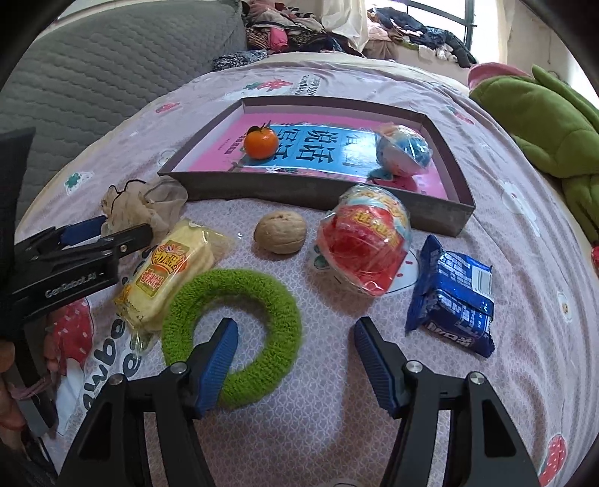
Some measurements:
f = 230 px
What is the distance between the camera and the walnut at (281,232) (cm)?
Estimated at 14.0 cm.
I'm wondering how far the red snack bag at (363,244) is from the blue packet at (453,296). Give it in cm.
I get 6.3 cm.
How far into the scene is the wrapped ball at (404,150), counting from the camera (cm)?
The depth is 16.6 cm.
How far does the red snack bag at (363,244) lie from the point of view of this shot (cm)?
The red snack bag at (363,244) sits about 11.0 cm away.
In this picture, how far from the camera is the blue packet at (453,296) (cm)?
About 10.8 cm from the camera.
camera to the yellow snack pack at (169,277) distance pls
Give it in cm.
Approximately 12.3 cm.
Does the camera see the spot at (255,106) from a shorter distance than the tangerine at (261,143)? Yes or no?
No
